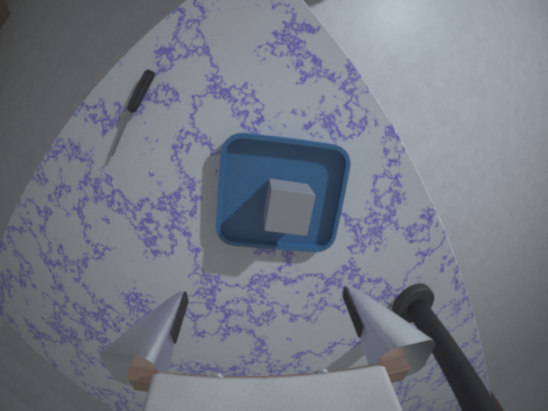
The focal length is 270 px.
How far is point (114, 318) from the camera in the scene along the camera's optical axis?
452mm

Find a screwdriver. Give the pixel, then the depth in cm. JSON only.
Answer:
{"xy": [135, 101], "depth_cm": 31.8}

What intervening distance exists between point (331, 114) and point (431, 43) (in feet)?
3.514

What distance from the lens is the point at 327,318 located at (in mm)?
474

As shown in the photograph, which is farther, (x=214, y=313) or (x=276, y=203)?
(x=214, y=313)

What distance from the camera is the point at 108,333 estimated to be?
466mm

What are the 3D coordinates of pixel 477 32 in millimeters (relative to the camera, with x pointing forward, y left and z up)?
(931, -1037, 880)

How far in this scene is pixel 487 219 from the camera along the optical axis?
50.36 inches

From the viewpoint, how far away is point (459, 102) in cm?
105.4

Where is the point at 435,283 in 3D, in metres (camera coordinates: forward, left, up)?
(0.471, -0.324, -0.157)

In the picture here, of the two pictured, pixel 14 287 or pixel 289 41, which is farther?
pixel 14 287

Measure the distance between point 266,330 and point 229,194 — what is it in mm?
270

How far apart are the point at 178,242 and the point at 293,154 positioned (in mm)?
218

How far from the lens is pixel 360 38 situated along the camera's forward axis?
95.3cm

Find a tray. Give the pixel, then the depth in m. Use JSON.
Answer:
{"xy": [281, 163], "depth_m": 0.373}

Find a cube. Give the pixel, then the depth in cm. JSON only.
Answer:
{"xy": [288, 207], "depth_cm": 33.6}

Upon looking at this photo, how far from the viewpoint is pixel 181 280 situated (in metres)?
0.428

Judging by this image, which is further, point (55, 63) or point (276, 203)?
point (55, 63)

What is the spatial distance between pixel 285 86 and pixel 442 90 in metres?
1.099

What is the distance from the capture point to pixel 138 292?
0.433 meters
